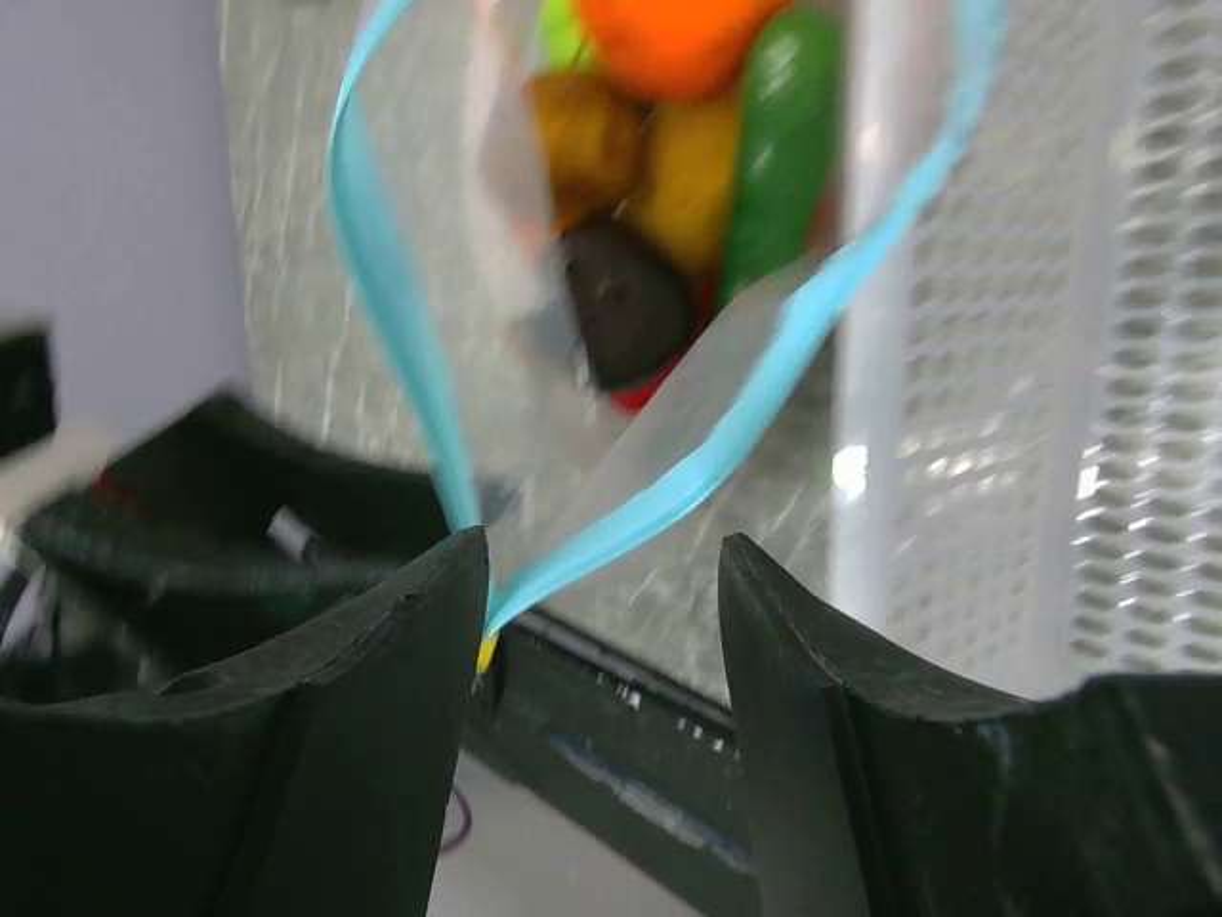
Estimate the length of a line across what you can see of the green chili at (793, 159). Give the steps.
Physical span ≈ 3.0 cm
Endpoints: (738, 154), (833, 164)
Span in pixels = √((833 − 738)² + (164 − 154)²) = 96 px
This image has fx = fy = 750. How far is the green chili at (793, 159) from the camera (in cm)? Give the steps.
Depth = focal length × physical span ÷ span in pixels = 750 × 3.0 ÷ 96 = 23.4 cm
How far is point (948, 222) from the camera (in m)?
0.197
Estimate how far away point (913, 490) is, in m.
0.209
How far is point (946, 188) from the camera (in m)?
0.195
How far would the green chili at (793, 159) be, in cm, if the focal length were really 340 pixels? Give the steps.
Depth = focal length × physical span ÷ span in pixels = 340 × 3.0 ÷ 96 = 10.6 cm
